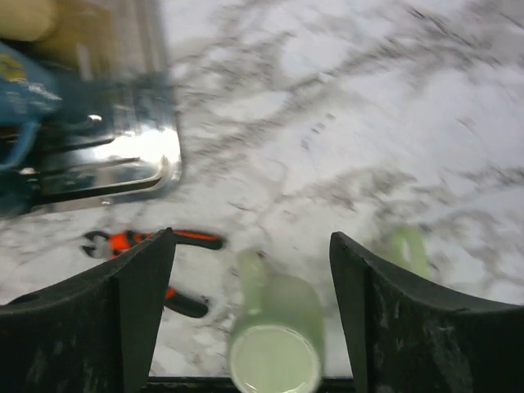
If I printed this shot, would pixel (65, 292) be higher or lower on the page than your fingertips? Lower.
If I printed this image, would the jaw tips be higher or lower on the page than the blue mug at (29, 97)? Lower.
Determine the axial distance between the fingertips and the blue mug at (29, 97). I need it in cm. Approx. 18.5cm.
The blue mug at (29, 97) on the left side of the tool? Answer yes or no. Yes.
